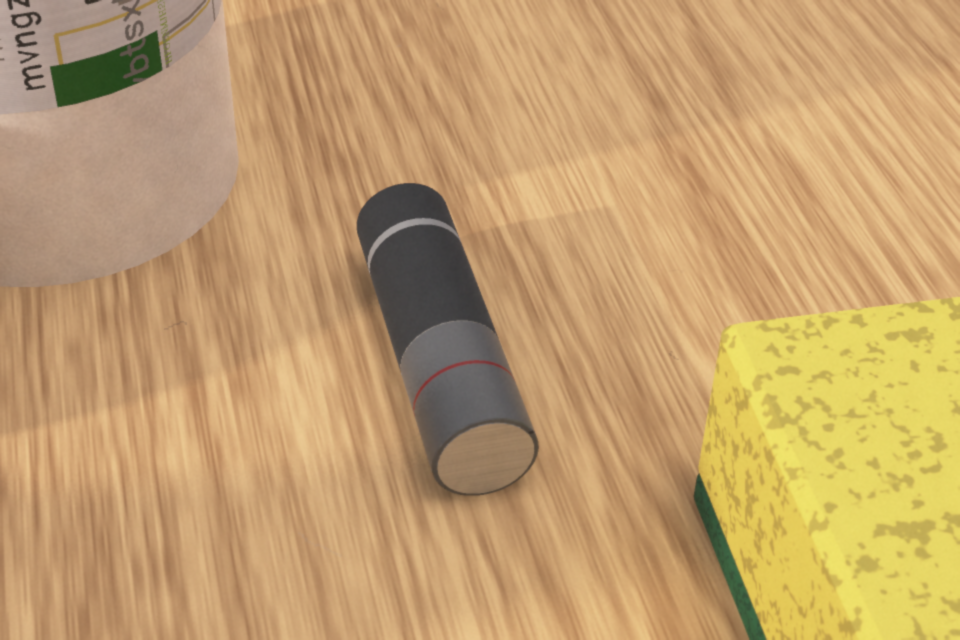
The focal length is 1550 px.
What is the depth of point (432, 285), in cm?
27.4
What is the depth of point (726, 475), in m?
0.242
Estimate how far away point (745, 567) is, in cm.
23.8
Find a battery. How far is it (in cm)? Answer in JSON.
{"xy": [445, 343], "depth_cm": 26.3}
